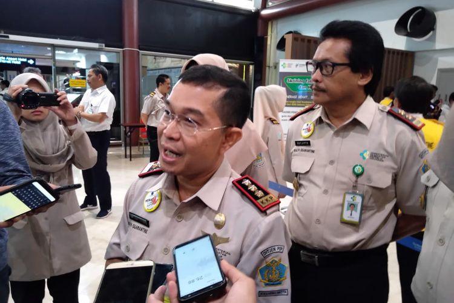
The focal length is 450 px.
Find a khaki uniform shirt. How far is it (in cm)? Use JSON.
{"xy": [54, 226], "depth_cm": 165.9}
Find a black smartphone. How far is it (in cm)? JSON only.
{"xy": [198, 270], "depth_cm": 97.6}
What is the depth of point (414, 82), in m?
2.066
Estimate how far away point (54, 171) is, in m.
1.705
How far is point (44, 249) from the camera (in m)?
1.639
